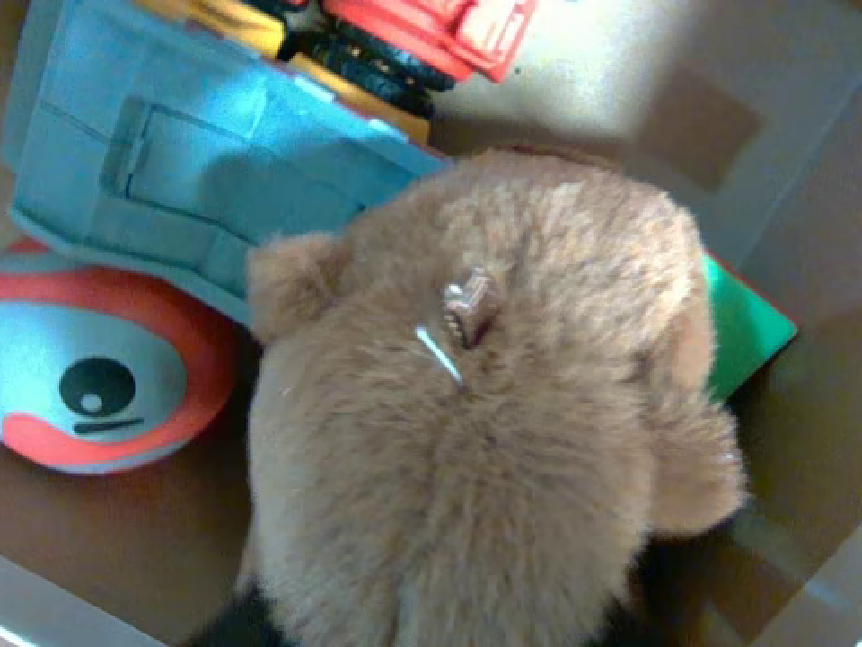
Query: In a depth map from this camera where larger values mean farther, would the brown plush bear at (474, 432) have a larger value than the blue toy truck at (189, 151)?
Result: No.
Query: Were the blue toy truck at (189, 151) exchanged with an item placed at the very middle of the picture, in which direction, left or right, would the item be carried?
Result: Left.
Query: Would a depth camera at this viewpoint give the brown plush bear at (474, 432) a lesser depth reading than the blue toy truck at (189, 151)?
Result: Yes.
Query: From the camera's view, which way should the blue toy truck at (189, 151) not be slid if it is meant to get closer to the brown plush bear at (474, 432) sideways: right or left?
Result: Left.
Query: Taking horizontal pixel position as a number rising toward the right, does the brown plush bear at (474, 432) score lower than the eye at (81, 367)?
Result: No.
